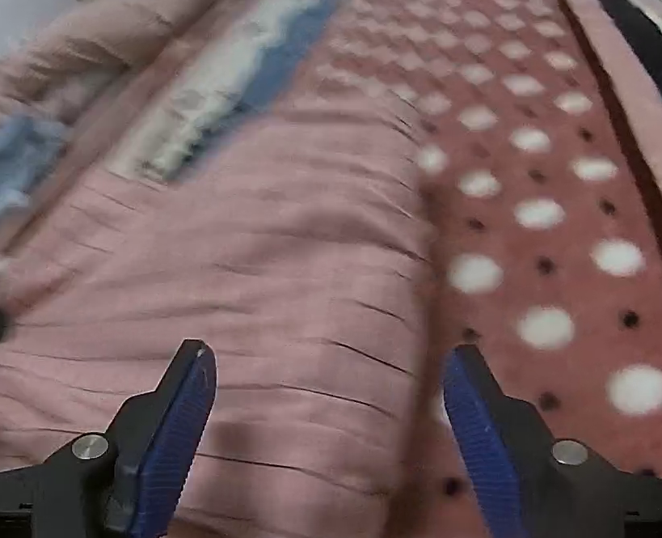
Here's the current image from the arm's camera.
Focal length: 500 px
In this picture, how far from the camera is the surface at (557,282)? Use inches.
7.0
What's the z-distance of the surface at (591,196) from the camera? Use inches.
7.8
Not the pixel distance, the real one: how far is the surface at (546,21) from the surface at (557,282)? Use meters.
0.271
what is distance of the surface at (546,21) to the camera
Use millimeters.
336
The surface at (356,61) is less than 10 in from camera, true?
No.
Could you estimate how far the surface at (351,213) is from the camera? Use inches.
6.9
